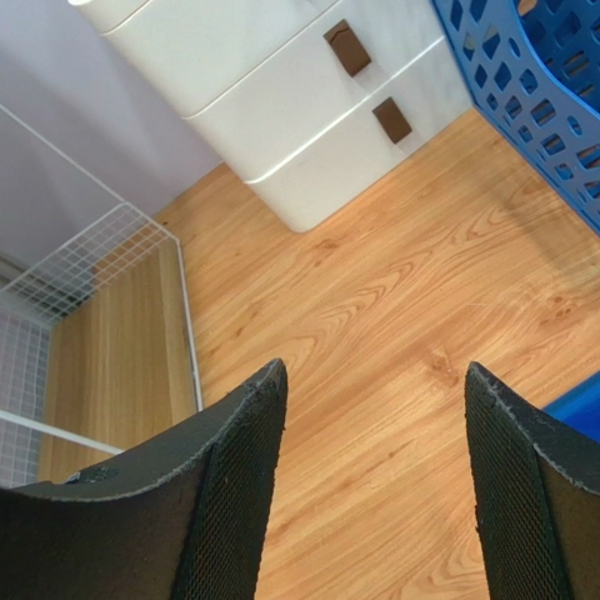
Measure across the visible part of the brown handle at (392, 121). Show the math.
Actual size ≈ 3.5 cm
Endpoints: (382, 104), (403, 137)
Size in the image = √((403 - 382)² + (137 - 104)²) = 39 px
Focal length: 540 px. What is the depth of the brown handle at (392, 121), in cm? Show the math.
Distance = focal length × actual size / size in the image = 540 × 3.5 / 39 = 48.5 cm
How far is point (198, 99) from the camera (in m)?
0.402
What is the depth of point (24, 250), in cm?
64.8
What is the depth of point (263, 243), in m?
0.548
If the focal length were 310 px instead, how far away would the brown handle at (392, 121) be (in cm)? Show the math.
Distance = focal length × actual size / size in the image = 310 × 3.5 / 39 = 27.8 cm
